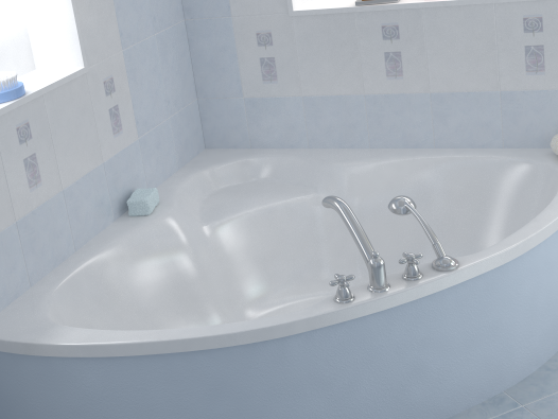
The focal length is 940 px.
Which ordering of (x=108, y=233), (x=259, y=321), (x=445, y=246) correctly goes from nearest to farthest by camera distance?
(x=259, y=321)
(x=108, y=233)
(x=445, y=246)

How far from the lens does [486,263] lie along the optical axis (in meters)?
2.67

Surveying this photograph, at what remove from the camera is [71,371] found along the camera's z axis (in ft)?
8.38

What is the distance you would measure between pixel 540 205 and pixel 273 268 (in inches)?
38.3

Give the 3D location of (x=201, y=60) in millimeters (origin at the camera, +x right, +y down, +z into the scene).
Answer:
(-317, -604, 3785)

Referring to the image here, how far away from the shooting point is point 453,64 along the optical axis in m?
3.42

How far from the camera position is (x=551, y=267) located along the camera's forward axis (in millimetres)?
2904

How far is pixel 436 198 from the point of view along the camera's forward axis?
3.50 metres

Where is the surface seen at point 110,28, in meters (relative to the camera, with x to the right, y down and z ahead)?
(-0.59, -0.63, 3.23)

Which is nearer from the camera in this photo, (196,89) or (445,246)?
(445,246)

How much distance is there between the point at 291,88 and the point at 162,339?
1.51 meters

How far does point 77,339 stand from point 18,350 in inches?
7.2

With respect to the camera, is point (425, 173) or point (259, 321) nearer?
point (259, 321)

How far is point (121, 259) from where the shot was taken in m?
3.12

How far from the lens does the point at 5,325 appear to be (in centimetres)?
266

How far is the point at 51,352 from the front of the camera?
2.53 m

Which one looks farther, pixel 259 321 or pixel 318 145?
pixel 318 145

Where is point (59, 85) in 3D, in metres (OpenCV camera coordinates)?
(-0.70, -0.40, 2.96)

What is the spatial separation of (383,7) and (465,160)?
2.08ft

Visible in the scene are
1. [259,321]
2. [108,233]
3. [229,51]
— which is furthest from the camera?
[229,51]

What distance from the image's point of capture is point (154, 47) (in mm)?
3518

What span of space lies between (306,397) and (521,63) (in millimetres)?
1492

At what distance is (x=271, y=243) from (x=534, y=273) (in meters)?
1.03
